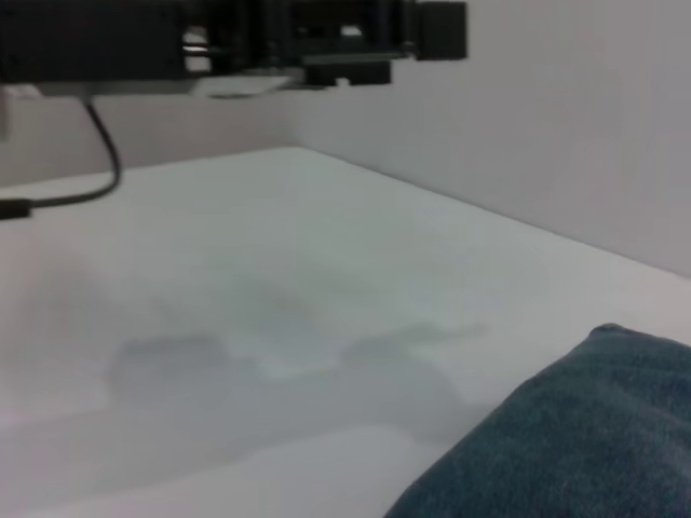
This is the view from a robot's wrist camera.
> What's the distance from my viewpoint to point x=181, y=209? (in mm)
580 millimetres
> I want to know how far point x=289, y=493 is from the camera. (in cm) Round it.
26 centimetres
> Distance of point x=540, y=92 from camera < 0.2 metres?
No
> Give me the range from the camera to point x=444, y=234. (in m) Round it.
0.52 metres
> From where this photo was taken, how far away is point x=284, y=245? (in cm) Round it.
50 centimetres
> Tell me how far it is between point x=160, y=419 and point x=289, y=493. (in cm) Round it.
8 centimetres
